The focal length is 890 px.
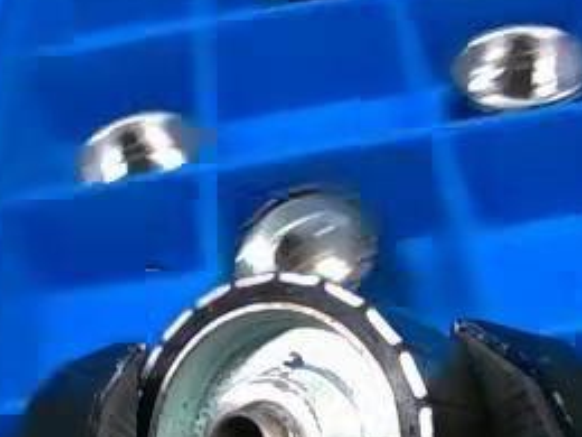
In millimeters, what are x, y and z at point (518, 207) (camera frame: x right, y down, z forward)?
(53, -2, 212)

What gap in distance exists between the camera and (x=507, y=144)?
19.9 cm

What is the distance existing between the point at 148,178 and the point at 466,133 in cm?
7.0

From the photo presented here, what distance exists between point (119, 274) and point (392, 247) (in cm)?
6.6

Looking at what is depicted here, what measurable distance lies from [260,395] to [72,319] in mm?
123

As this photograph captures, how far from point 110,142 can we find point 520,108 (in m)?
0.098

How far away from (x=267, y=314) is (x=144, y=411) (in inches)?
0.67

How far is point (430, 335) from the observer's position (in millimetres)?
94

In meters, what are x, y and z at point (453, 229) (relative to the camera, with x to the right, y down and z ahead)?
(0.037, 0.003, 0.203)

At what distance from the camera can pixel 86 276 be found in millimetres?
207

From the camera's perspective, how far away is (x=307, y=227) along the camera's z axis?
19.5 centimetres

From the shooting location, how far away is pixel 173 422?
94 mm

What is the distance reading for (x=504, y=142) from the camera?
19.9 cm

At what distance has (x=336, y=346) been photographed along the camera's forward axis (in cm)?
9.2

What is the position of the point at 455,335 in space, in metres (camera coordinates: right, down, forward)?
(0.018, 0.013, 0.100)

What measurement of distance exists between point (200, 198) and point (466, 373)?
0.358 ft

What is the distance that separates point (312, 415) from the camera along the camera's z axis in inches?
3.50

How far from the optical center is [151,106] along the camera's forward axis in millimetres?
230
